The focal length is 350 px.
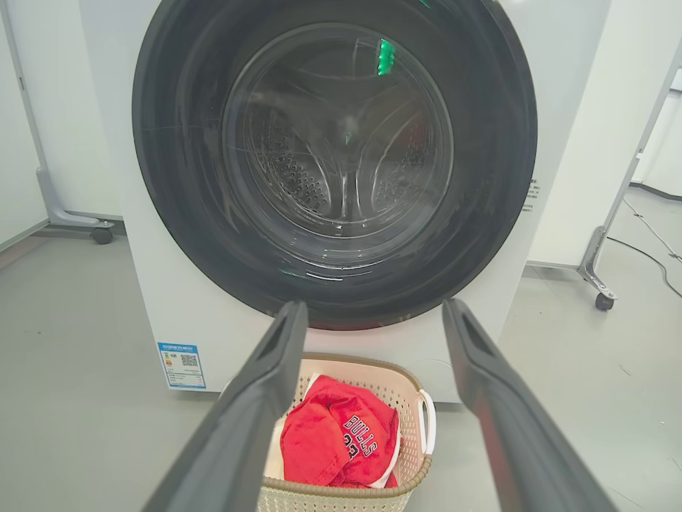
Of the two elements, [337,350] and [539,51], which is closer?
[539,51]

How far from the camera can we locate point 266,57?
0.388 meters

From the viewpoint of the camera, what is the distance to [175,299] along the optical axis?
0.517m

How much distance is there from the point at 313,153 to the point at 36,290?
0.823m

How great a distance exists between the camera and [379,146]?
17.00 inches

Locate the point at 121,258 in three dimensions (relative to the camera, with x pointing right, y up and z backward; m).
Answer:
(-0.626, -0.008, -1.036)

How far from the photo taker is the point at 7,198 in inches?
38.53

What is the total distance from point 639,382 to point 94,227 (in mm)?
1550

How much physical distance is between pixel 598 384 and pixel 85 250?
1.410 m

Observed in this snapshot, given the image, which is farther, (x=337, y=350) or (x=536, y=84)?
(x=337, y=350)

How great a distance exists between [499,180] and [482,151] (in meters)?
0.039

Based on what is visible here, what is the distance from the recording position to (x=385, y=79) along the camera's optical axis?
0.395 meters

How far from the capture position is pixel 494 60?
1.142 ft

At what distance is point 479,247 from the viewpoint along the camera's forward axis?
0.424 metres

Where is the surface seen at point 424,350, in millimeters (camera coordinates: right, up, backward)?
(143, -161, -577)

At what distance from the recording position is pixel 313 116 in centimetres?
42.4

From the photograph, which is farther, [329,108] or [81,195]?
[81,195]
